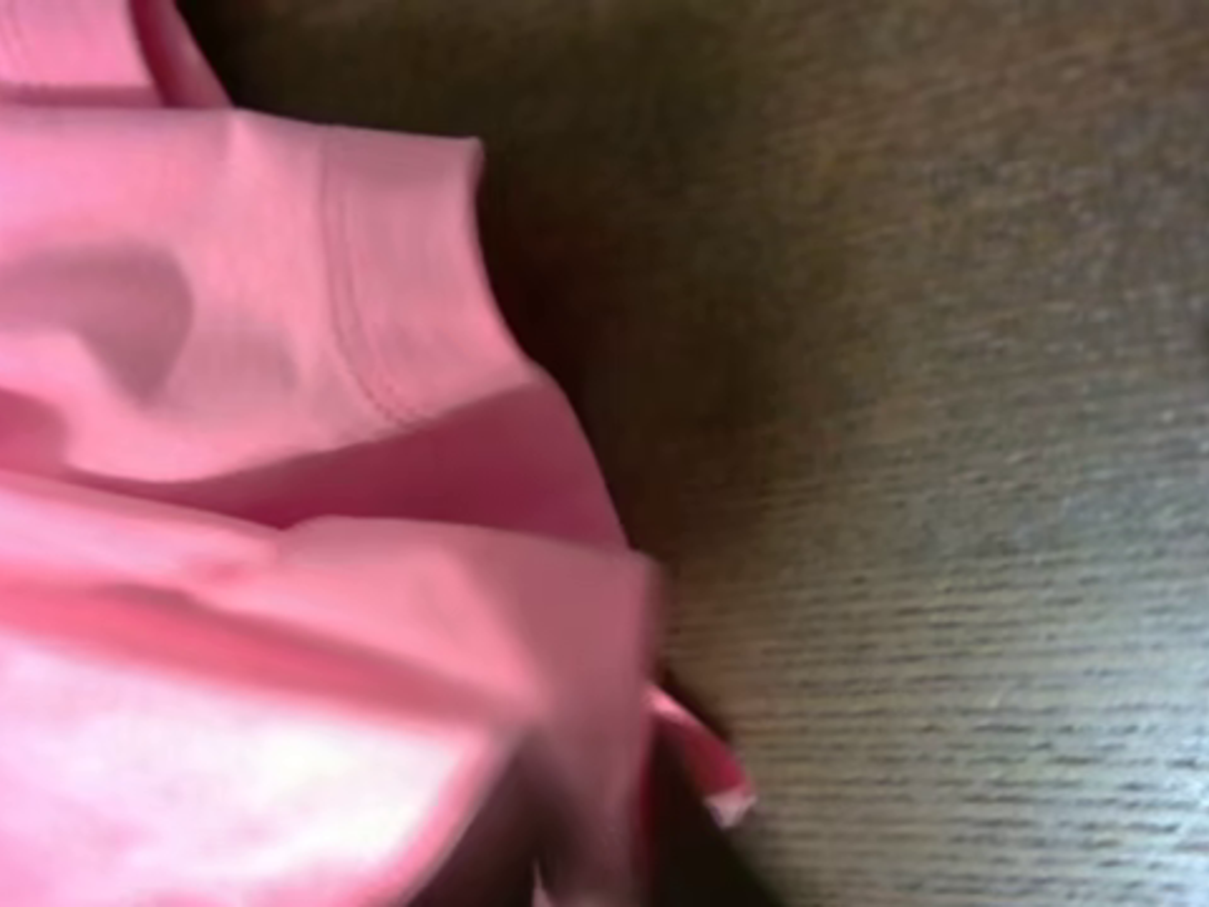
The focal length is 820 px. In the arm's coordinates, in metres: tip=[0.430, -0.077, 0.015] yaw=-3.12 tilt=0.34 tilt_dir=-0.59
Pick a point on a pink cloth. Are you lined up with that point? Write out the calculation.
Pink cloth: at (227, 590)
Where the gripper would land: (637, 659)
Error right in the image ≈ -0.057 m
Error up in the image ≈ 0.009 m
Image right, in the arm's axes = (cos(yaw), sin(yaw)) = (cos(-3.12), sin(-3.12)) = (-1.000, -0.022)
Image up, in the arm's axes = (-sin(yaw), cos(yaw)) = (0.022, -1.000)
Move = error right × image right + error up × image up = -0.057 × (-1.000, -0.022) + 0.009 × (0.022, -1.000) = (0.057, -0.008) m
New position = tip + move = (0.430, -0.077) + (0.057, -0.008) = (0.487, -0.085) m
Length of the move = √(0.057² + (-0.008)²) = 0.058 m
Lined up (within 0.02 m)? 0.058 ≥ 0.02, so no
